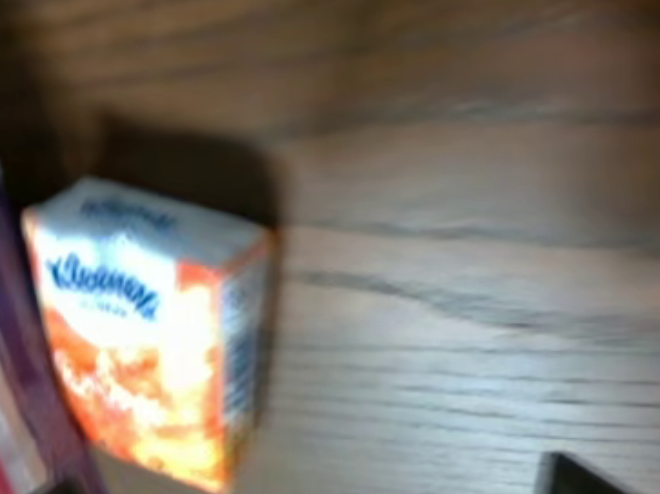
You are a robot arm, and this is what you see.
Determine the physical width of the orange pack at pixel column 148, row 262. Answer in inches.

I'd estimate 2.1 in.

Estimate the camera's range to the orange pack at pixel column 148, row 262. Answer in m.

Maybe 0.129 m.

